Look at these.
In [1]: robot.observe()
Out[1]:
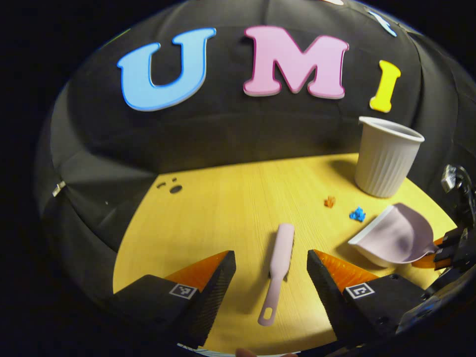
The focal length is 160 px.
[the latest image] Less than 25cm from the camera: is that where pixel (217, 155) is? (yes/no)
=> no
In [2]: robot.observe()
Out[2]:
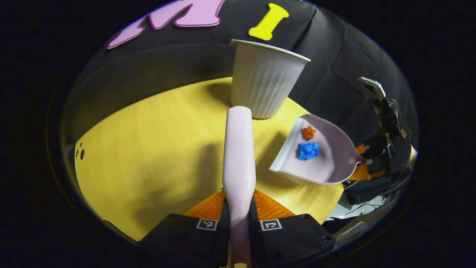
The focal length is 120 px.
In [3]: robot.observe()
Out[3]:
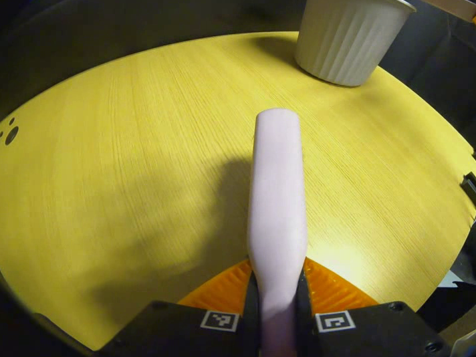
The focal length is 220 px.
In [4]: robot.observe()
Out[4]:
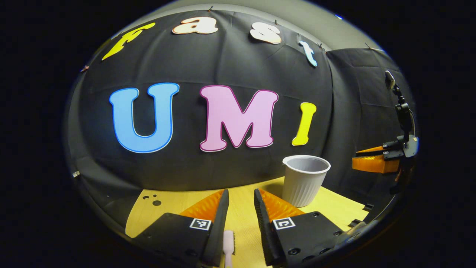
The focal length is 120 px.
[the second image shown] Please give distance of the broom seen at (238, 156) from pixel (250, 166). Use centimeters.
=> distance from the broom seen at (238, 156) to pixel (250, 166) is roughly 1.7cm
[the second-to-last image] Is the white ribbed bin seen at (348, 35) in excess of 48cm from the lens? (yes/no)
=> no
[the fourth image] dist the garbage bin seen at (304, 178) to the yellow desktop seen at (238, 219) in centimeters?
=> The estimated distance from the yellow desktop seen at (238, 219) to the garbage bin seen at (304, 178) is 30.1cm.
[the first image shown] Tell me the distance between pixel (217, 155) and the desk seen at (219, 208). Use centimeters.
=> Between pixel (217, 155) and the desk seen at (219, 208), the distance is 21.6cm.
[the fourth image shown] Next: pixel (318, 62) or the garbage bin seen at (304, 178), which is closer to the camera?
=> Between pixel (318, 62) and the garbage bin seen at (304, 178), the one more in the foreground is the garbage bin seen at (304, 178).
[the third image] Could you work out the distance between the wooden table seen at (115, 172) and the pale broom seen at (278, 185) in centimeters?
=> From the wooden table seen at (115, 172) to the pale broom seen at (278, 185) it is 18.4cm.
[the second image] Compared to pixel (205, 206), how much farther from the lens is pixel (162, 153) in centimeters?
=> The additional distance from the camera to pixel (162, 153), beyond pixel (205, 206), is 11.8cm.
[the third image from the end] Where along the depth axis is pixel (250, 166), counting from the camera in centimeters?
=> The estimated depth of pixel (250, 166) from the camera is 11.8cm.
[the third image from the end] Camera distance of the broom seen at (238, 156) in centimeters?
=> The camera is separated from the broom seen at (238, 156) by 12.1cm.
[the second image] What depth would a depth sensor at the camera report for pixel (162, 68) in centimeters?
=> Looking through the camera, pixel (162, 68) is about 24.0cm away.
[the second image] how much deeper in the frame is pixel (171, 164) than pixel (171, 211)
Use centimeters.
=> From the camera, pixel (171, 164) is more distant than pixel (171, 211) by 6.0cm.
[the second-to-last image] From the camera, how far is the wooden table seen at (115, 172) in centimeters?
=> From the lens, the wooden table seen at (115, 172) is about 21.1cm away.
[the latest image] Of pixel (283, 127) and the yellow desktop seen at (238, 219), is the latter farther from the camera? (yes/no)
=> no
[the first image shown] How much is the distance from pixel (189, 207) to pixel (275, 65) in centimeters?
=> Straight-line distance, pixel (189, 207) to pixel (275, 65): 52.1cm.
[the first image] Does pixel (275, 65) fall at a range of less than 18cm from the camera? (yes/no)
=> no
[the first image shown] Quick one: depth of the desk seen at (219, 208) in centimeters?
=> Seen from the camera, the desk seen at (219, 208) lies at a depth of 44.3cm.
